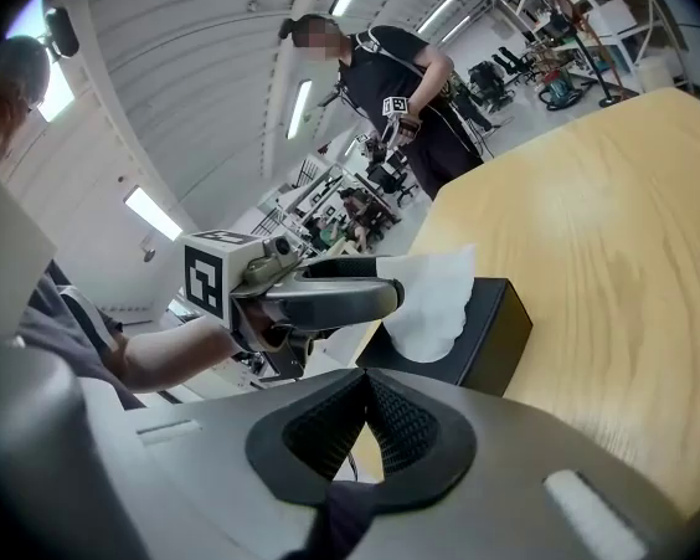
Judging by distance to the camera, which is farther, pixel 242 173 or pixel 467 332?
pixel 242 173

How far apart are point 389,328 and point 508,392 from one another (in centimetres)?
11.8

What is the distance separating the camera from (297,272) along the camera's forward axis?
166 mm

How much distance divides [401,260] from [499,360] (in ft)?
0.36

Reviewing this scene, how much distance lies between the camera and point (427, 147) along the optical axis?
70.2 cm

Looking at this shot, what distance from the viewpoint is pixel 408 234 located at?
2712 mm

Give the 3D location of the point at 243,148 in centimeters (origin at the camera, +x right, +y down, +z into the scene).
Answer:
(-179.1, -213.9, 251.1)

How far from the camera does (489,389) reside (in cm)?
10.5

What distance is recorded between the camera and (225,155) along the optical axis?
7.468ft

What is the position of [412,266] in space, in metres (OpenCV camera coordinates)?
(0.052, -0.011, 0.150)

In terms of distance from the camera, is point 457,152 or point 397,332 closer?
point 397,332

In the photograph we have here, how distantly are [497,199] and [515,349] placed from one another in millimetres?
264

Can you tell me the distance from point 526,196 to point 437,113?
2.296 feet

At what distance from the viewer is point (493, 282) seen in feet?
0.35

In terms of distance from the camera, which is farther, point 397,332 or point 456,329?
point 397,332

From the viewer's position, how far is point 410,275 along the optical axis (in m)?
0.15

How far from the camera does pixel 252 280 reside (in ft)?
0.45
